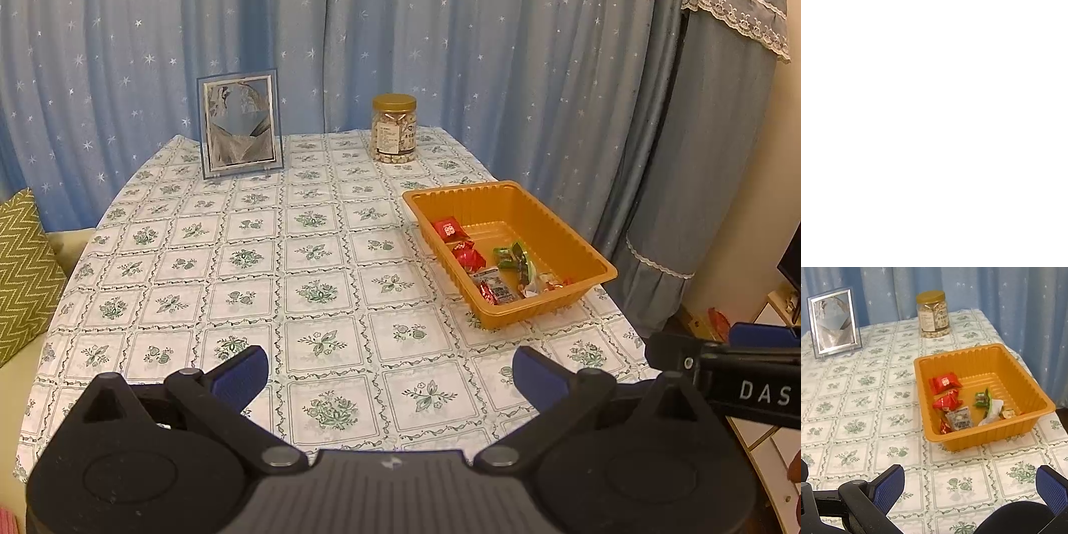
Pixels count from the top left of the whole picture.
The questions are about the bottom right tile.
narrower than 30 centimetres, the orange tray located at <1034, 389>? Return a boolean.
True
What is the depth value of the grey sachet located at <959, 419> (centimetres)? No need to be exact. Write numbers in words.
Forty-seven centimetres.
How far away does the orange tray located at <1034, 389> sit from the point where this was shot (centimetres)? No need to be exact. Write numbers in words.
Forty-six centimetres.
